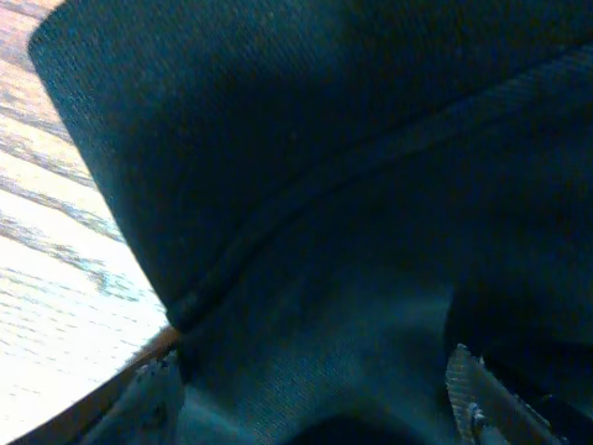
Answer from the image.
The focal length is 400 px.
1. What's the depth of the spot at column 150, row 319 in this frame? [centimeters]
11.2 cm from the camera.
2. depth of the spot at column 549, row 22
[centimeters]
Estimated at 8.3 cm.
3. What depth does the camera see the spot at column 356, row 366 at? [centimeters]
Its depth is about 10.8 cm.
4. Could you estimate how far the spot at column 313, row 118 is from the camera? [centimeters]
I'd estimate 9.3 cm.
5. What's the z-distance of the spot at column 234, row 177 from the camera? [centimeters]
Looks like 9.9 cm.
